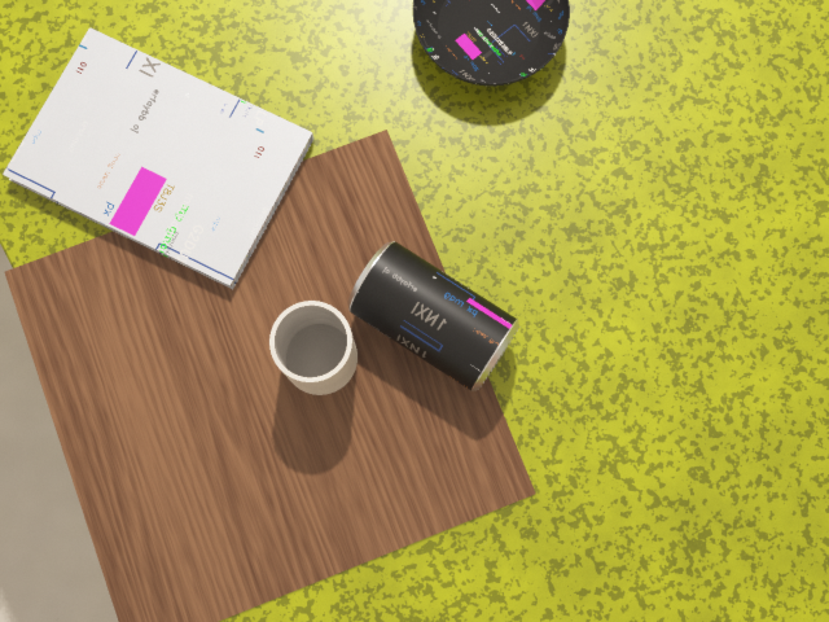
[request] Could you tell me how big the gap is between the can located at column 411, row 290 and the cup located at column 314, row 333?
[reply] ~1.0 cm
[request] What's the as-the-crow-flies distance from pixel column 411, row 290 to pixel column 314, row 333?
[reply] ~10.1 cm
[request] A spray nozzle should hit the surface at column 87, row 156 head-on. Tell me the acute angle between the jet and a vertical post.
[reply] ~0 deg
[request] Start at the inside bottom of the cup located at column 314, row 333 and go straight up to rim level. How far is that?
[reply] ~7.4 cm
